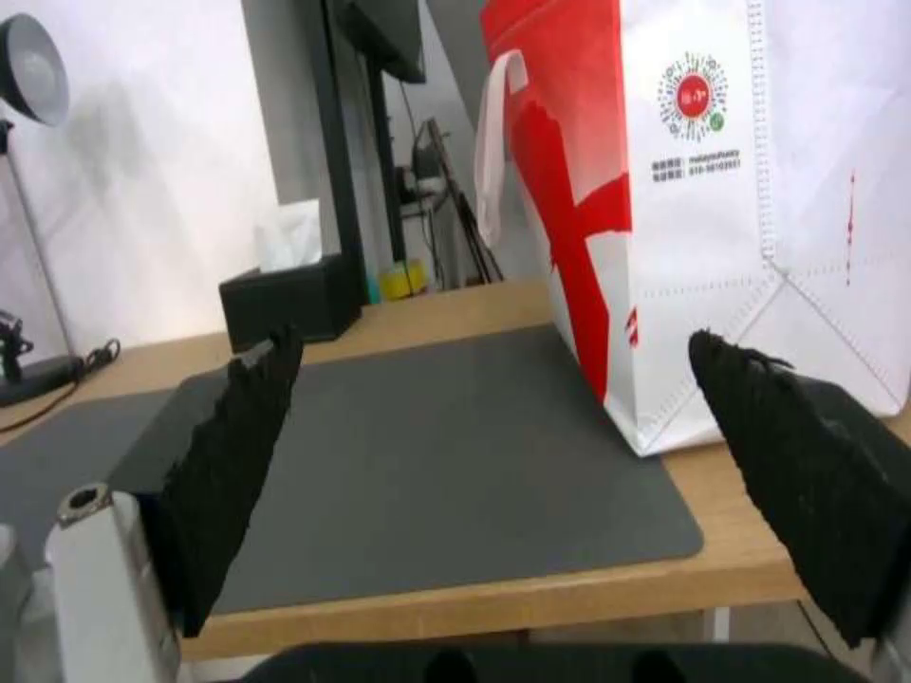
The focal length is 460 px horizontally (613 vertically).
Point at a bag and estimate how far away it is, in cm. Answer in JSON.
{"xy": [710, 150], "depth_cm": 31.4}
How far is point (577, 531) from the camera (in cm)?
31.9
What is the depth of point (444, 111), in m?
2.930
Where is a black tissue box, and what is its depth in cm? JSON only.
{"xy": [314, 297], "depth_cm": 75.5}
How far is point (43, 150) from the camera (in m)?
0.921
